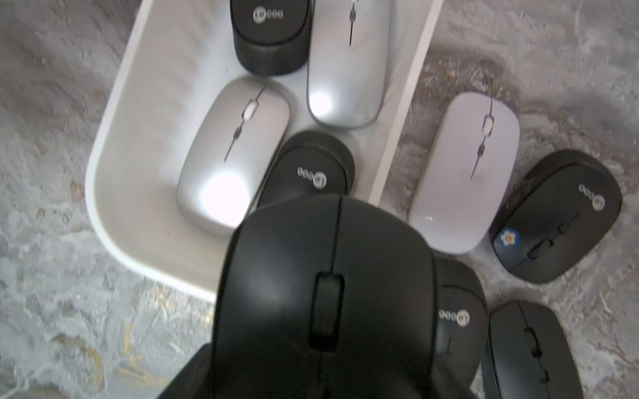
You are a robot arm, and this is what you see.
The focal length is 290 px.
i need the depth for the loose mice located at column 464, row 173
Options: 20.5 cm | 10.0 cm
20.5 cm
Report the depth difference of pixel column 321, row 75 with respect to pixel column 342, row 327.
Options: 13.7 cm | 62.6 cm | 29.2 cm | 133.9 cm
13.7 cm
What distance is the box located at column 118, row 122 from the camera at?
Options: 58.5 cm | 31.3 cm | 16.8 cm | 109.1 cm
16.8 cm
